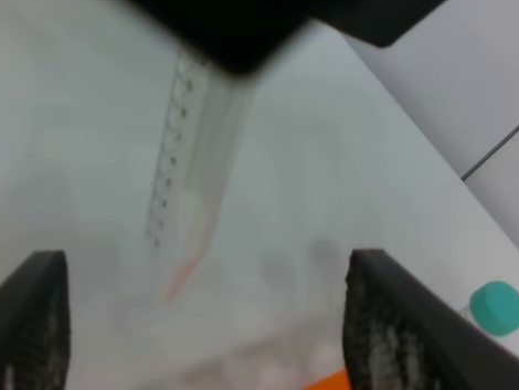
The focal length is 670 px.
**Robot, how far forward along the tool axis is the teal cap @ (498,307) from your fingertips? Use inches. Digits only.**
4.7

**Lateral offset, tool tip to the teal cap @ (498,307)? Use inches. Digits only. Use signs: + is right.**
+5.0

